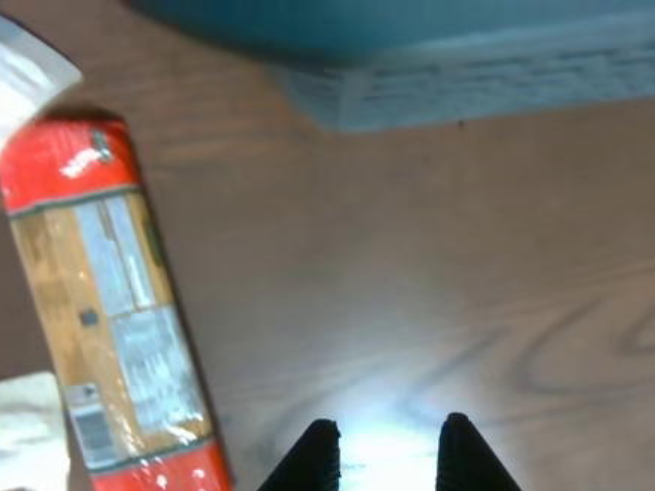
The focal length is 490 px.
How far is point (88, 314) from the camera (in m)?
0.320
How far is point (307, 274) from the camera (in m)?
0.366
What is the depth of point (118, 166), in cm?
31.9
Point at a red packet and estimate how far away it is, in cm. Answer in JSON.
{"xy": [113, 318], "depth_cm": 32.3}
